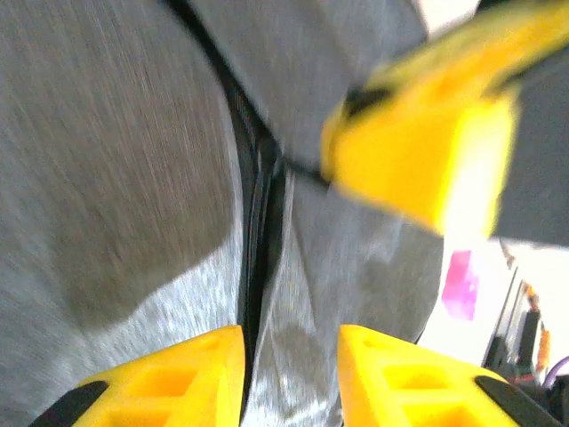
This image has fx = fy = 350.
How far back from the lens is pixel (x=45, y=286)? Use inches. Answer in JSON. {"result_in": 4.2}
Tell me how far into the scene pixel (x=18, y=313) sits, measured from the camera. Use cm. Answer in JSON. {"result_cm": 10.2}
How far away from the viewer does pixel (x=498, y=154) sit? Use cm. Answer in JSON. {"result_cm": 6.9}
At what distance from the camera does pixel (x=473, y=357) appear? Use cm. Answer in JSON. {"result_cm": 42.6}
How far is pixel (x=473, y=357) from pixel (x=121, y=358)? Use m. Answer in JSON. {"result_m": 0.439}
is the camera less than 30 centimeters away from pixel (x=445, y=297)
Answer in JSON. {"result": false}
